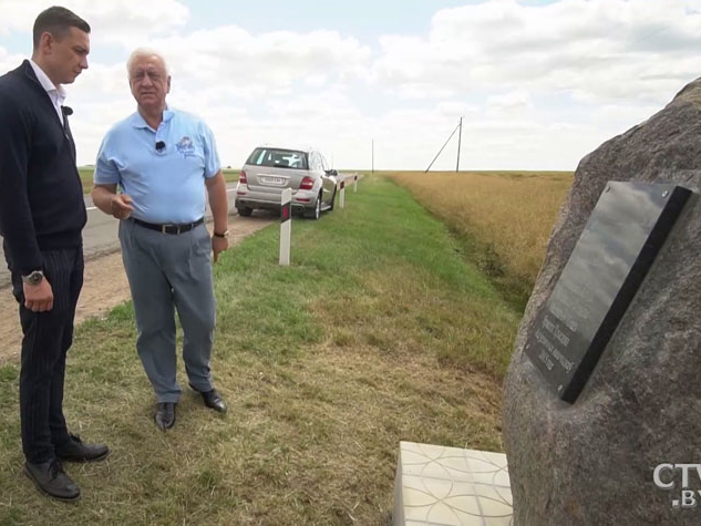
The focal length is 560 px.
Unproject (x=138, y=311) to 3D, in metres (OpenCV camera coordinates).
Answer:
(-1.09, 0.25, 2.87)

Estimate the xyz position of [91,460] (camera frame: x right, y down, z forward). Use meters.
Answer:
(-1.18, 0.90, 2.53)

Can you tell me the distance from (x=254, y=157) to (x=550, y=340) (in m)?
10.3

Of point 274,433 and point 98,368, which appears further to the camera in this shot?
point 98,368

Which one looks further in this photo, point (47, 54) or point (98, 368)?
point (98, 368)

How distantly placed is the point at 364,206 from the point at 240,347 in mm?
12811

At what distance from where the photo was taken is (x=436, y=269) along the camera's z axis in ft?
24.1

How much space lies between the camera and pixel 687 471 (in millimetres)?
1237

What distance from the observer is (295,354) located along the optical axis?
12.6 ft

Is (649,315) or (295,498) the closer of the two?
(649,315)

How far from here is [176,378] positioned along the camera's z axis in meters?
3.29

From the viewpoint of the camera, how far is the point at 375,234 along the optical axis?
10.1 metres

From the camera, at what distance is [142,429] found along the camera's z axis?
2798 millimetres

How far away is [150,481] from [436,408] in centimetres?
169

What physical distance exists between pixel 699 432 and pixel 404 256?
6.77 metres

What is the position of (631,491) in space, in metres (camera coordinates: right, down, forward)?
(0.66, 0.54, 1.31)

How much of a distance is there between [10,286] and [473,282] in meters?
5.18

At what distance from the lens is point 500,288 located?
7.80 metres

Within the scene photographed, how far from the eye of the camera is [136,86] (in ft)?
8.52

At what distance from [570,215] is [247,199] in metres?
9.76

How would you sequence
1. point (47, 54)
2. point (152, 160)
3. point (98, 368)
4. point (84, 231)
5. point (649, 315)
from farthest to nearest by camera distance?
point (84, 231), point (98, 368), point (152, 160), point (47, 54), point (649, 315)

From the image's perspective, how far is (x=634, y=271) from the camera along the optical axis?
151 centimetres

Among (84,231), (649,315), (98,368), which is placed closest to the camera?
(649,315)
